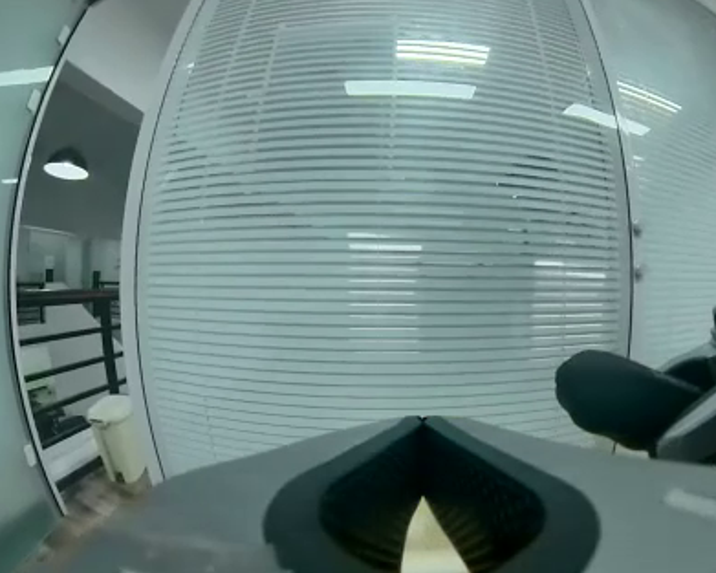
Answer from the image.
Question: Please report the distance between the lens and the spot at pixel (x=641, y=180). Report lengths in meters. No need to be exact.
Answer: Roughly 0.41 m

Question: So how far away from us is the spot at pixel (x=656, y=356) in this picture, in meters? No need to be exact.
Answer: Roughly 0.42 m

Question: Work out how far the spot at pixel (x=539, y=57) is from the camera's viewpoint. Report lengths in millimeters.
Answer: Roughly 441 mm

